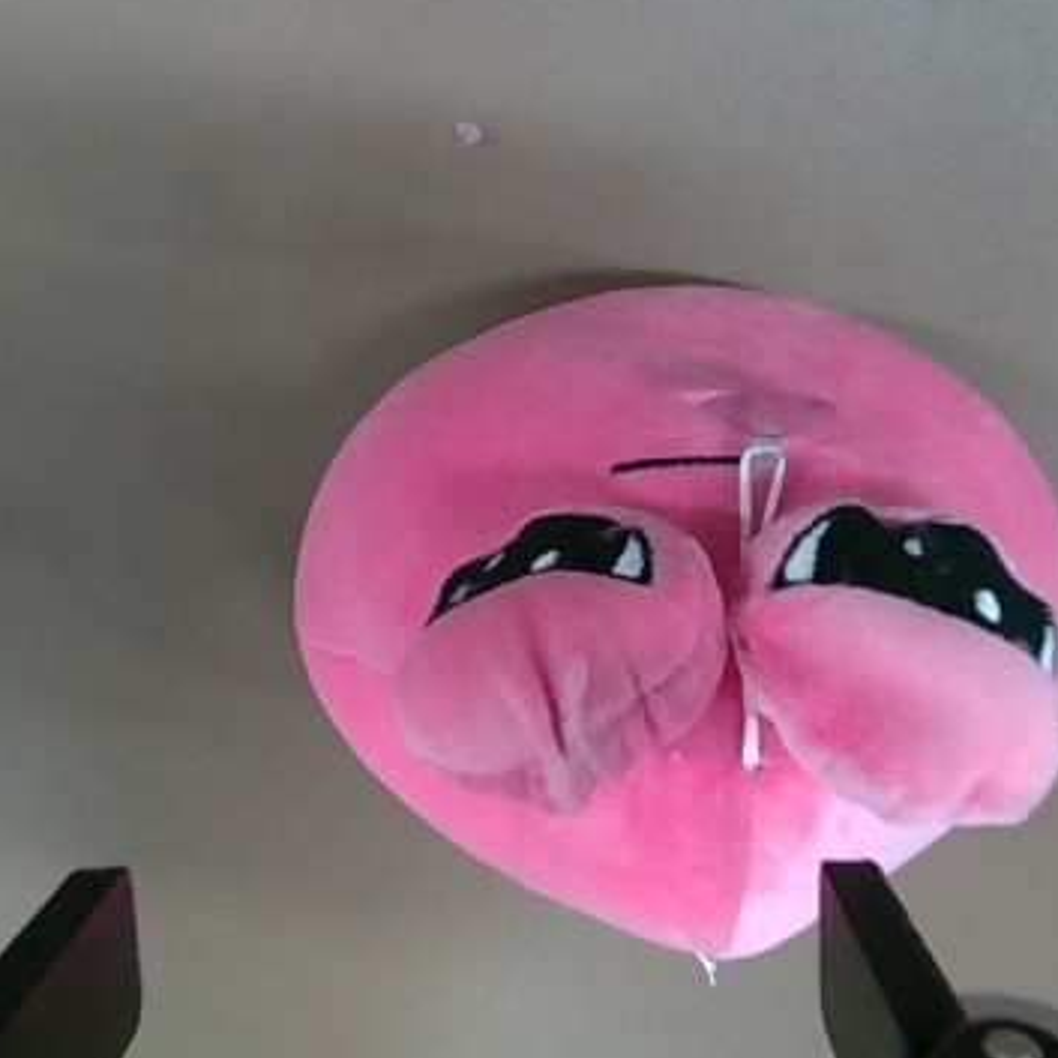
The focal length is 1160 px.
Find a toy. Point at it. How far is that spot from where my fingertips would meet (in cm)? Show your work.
Where the fingertips would meet: at (479, 885), depth: about 16.4 cm
Toy: at (687, 612), depth: about 18.3 cm
Forward = object depth - fingertip depth = 18.3 - 16.4 = 1.9 cm
Right of the fingertips: about 3.2 cm
Down from the fingertips: about -3.6 cm
Distance = sqrt(forward^2 + right^2 + down^2) = sqrt(1.9^2 + 3.2^2 + (-3.6)^2) = 5.2 cm
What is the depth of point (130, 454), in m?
0.363
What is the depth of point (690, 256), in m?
0.326
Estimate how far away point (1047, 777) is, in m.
0.180
